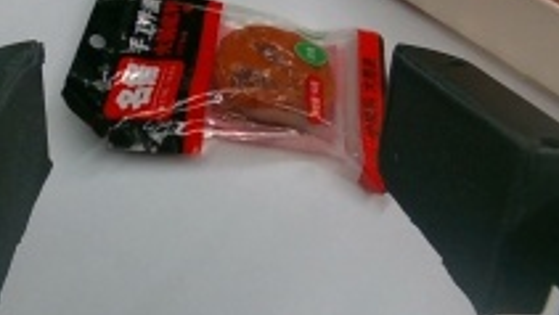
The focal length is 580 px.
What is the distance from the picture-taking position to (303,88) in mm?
271

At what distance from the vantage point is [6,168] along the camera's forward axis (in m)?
0.081

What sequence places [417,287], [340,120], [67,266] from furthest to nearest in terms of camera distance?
[340,120] → [417,287] → [67,266]

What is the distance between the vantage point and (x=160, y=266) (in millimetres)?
227

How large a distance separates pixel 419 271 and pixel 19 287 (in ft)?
0.529

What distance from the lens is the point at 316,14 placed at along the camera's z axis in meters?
0.341

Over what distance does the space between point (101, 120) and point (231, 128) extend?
0.190 ft

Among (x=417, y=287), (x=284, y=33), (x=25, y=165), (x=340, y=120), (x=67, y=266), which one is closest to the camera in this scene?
(x=25, y=165)

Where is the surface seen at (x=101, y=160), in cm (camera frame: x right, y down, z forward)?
(-7.9, 0.1, 24.9)

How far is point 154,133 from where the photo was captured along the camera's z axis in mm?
247

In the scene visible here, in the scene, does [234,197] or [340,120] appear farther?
[340,120]

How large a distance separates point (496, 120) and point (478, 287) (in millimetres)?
24

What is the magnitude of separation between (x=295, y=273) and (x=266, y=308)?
20mm

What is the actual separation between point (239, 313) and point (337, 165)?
3.42 inches

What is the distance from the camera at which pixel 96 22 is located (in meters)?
0.275

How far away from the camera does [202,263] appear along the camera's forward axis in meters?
0.233

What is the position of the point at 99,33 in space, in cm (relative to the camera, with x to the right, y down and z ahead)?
(-8.9, -6.2, 27.2)

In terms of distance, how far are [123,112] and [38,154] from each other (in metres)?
0.155

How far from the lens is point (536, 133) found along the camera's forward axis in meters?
0.082

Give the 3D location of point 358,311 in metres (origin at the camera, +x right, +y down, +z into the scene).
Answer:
(0.030, 0.059, 0.238)

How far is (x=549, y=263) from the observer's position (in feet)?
0.281

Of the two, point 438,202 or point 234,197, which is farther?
point 234,197

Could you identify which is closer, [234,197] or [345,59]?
[234,197]
